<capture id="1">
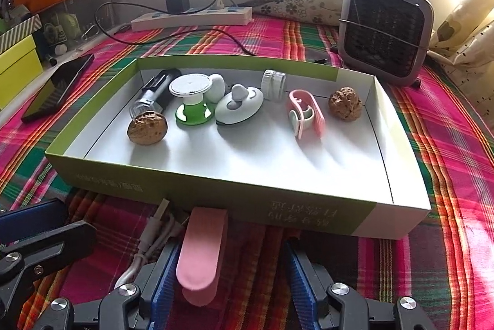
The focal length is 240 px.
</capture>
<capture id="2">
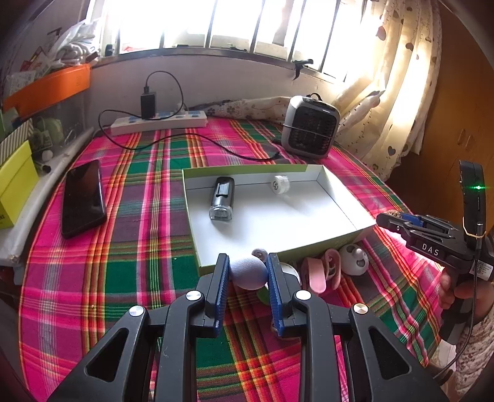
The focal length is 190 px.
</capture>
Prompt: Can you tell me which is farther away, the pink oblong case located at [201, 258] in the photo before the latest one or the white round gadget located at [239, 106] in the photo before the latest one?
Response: white round gadget

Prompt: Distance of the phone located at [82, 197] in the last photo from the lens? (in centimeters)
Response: 19.7

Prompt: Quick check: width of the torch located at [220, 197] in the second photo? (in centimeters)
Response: 2.5

